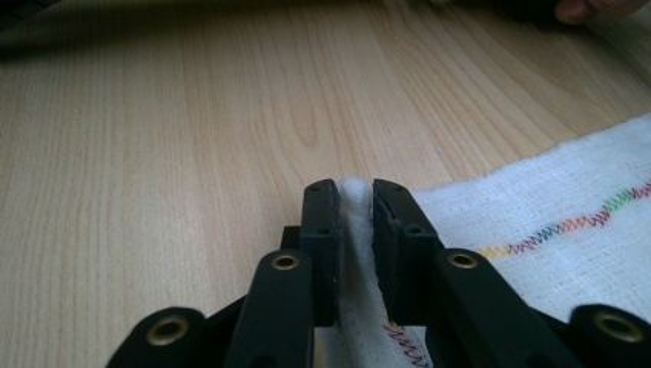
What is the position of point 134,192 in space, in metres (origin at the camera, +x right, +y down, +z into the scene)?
(-0.066, 0.003, 0.114)

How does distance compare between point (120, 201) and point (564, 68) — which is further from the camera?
point (564, 68)

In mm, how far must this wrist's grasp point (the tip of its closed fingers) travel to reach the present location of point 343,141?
30

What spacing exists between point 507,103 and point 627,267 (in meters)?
0.08

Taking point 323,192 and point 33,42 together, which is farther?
point 33,42

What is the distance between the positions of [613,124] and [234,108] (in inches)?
6.46

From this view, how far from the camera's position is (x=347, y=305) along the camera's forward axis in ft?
0.28

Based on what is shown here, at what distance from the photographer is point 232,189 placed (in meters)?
0.12

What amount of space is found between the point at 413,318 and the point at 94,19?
186 millimetres

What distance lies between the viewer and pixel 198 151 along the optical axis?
0.12 m

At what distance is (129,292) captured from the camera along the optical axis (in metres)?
0.10

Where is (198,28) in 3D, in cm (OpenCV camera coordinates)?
(-6.0, -7.3, 15.7)

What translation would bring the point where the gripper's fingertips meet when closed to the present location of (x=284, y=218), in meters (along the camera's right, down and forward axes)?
(-0.022, 0.005, 0.001)

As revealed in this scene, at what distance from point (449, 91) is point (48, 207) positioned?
0.524 feet

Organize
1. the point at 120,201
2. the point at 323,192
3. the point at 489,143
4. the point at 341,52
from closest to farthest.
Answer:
1. the point at 323,192
2. the point at 120,201
3. the point at 489,143
4. the point at 341,52

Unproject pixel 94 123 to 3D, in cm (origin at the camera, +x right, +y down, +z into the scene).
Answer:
(-8.8, -2.3, 12.7)

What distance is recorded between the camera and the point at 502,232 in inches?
4.58

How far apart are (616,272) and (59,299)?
0.17 meters

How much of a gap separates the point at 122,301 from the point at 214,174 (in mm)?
49

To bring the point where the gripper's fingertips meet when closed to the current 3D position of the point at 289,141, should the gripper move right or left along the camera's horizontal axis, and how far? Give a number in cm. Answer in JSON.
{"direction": "left", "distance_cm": 2.3}

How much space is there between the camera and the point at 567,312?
87mm

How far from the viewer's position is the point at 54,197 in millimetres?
112

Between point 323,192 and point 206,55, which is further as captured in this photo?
point 206,55

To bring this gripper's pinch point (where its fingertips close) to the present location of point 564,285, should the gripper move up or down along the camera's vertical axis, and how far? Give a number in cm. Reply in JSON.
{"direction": "down", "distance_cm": 2.1}

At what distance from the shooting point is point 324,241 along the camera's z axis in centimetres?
7.0

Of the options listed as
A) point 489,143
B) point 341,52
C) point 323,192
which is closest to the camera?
point 323,192

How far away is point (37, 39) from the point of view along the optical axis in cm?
14.6
